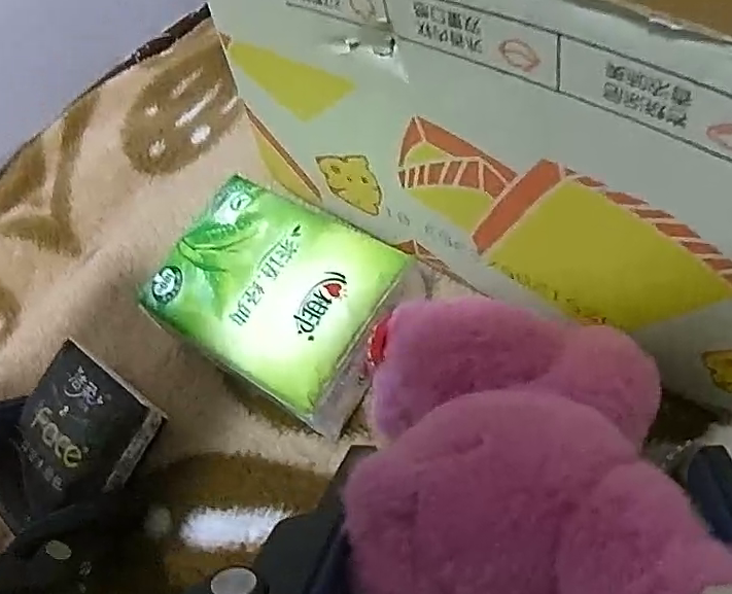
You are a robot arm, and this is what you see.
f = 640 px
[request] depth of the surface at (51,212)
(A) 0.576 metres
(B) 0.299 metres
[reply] B
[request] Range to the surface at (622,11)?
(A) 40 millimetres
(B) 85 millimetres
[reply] B
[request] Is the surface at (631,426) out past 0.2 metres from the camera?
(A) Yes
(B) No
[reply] B
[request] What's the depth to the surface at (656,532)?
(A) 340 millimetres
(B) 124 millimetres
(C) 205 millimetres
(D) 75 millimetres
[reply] D
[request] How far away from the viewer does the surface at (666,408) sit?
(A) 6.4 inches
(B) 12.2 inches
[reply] A
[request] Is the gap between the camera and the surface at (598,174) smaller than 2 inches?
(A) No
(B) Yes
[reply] A
